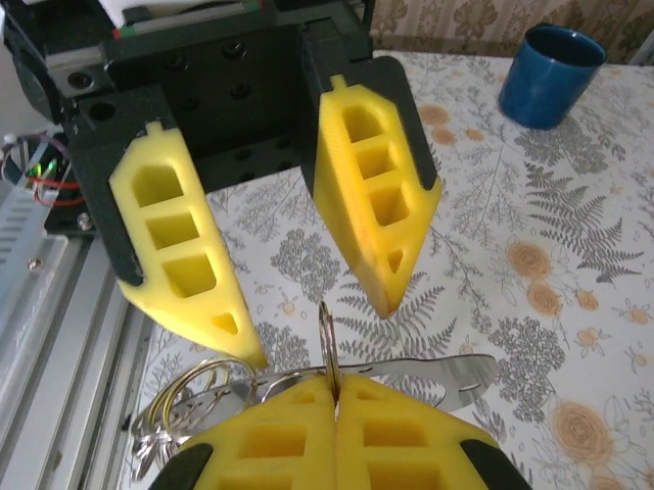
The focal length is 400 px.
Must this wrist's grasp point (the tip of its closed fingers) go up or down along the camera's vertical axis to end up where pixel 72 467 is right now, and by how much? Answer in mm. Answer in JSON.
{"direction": "down", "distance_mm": 103}

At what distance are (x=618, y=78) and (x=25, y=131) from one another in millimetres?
765

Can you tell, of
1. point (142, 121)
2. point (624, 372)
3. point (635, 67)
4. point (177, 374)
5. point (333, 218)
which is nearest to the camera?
point (142, 121)

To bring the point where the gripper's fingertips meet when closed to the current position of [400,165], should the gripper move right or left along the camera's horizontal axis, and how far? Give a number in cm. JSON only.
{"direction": "right", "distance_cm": 1.8}

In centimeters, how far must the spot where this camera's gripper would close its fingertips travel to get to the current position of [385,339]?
22.3

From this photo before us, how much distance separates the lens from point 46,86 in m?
0.276

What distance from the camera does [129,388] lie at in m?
0.279

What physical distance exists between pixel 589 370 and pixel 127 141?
349 millimetres

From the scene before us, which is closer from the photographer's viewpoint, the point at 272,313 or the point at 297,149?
the point at 297,149

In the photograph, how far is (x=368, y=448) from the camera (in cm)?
6.2

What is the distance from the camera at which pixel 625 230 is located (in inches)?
15.64

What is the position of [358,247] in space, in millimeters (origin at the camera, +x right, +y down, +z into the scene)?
(8, 1, 117)

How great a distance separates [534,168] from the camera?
0.441 metres

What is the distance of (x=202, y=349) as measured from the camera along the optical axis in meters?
0.293

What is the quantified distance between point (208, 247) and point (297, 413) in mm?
46

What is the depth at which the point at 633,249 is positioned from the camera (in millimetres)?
382

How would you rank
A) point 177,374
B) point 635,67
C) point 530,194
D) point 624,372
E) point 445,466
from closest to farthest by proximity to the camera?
point 445,466 → point 177,374 → point 624,372 → point 530,194 → point 635,67

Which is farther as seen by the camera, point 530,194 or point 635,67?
point 635,67

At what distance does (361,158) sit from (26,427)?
0.288 meters

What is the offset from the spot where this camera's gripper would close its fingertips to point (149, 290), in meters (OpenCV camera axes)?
(-0.044, -0.025, 0.000)

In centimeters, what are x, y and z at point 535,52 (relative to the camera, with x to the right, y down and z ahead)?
(22.0, -20.5, 42.1)

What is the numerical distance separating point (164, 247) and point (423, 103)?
1.507ft

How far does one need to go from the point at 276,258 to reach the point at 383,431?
0.280 metres

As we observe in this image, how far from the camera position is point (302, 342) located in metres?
0.302

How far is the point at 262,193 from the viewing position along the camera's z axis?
0.388m

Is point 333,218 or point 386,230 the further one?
point 333,218

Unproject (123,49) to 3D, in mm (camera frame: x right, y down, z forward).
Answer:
(-52, -49, 100)
